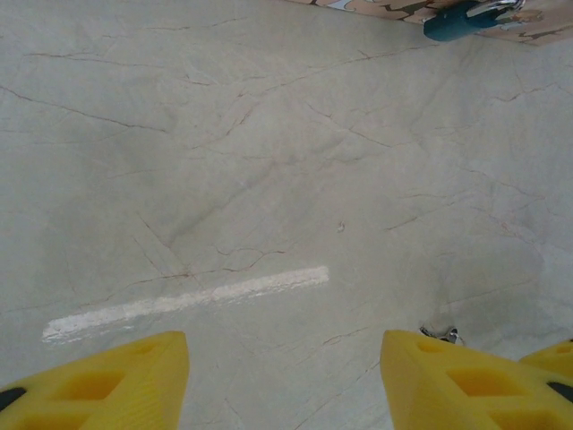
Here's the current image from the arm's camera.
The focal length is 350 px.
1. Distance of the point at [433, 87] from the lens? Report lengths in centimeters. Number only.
21.1
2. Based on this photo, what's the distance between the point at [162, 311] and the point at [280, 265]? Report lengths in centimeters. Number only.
6.3
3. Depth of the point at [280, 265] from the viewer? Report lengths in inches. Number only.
7.5
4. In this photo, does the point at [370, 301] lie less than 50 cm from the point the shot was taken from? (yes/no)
Yes
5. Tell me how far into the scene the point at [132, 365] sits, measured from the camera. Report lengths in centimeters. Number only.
7.1
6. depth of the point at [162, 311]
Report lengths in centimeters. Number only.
16.8
